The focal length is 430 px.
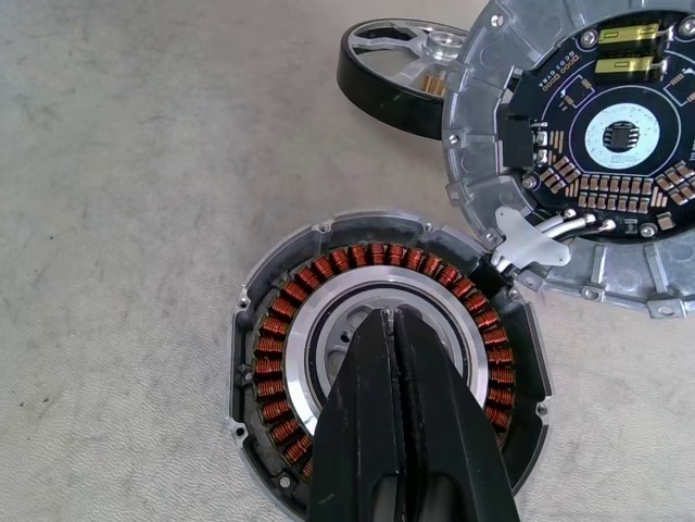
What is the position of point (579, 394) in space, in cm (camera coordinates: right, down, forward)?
(6.9, 3.9, 12.4)

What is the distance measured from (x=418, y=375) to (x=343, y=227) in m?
0.053

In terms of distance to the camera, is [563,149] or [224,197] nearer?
[563,149]

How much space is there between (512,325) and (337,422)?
6.3 cm

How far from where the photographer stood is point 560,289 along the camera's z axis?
10.1 centimetres

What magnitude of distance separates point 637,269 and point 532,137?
0.037 metres

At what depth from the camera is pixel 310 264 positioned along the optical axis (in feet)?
0.367

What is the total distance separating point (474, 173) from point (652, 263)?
0.141 ft

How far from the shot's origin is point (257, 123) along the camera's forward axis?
155 millimetres

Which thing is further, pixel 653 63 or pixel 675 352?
pixel 675 352

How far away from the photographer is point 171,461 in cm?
9.9

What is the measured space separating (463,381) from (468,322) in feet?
0.119

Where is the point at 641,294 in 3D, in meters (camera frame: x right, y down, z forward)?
(0.065, 0.007, 0.092)

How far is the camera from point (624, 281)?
93mm

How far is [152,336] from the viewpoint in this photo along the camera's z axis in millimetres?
114

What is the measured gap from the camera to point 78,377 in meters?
0.106

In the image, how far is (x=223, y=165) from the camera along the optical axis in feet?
0.473

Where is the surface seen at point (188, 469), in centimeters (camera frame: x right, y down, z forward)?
(-3.6, 4.8, 9.9)

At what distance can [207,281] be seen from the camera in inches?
4.87
